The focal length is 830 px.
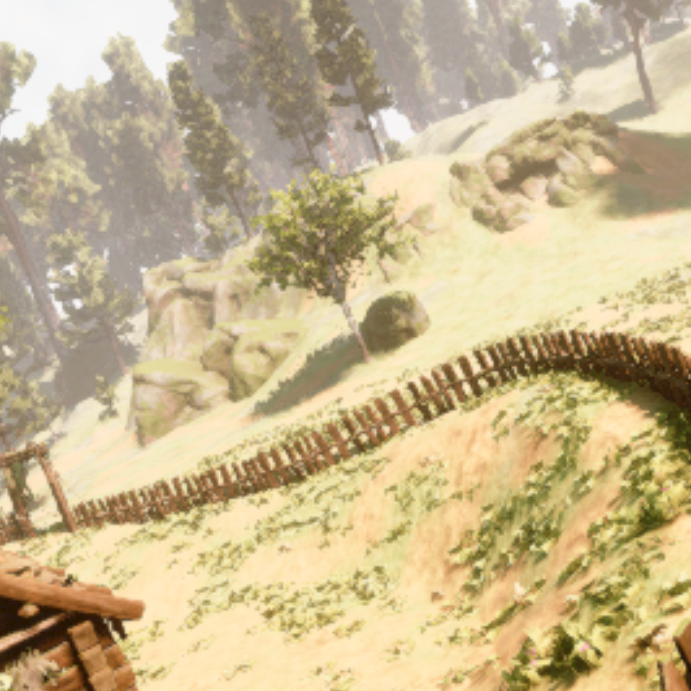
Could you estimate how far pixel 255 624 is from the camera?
20.5 meters

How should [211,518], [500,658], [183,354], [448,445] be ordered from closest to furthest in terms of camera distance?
[500,658], [448,445], [211,518], [183,354]

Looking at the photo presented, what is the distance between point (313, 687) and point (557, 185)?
4385 cm

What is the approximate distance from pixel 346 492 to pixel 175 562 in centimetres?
664

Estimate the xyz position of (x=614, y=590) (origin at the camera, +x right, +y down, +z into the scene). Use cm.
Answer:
(369, 333, 1096)

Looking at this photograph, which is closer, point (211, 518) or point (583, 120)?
point (211, 518)

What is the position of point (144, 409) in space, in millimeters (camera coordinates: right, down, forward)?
(-13249, 4307, 57831)

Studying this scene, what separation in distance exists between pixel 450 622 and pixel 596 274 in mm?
29020

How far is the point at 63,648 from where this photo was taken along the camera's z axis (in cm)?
1285

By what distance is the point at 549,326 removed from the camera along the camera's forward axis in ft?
122

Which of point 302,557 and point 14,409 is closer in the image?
point 302,557

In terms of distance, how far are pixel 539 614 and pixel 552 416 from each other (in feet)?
18.8

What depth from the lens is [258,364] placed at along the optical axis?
55.0 m

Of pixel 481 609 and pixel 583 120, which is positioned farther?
pixel 583 120

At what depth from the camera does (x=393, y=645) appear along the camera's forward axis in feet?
52.9

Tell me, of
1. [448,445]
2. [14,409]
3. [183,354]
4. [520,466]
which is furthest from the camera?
[14,409]

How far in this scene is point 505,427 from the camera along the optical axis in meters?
19.1

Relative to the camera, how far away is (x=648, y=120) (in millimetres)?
74818

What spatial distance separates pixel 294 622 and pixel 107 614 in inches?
293

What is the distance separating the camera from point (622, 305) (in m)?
35.6

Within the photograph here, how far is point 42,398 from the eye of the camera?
267 ft

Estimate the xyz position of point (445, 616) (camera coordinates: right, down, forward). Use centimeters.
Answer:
(209, 546, 1659)

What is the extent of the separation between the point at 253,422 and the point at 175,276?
33286 millimetres
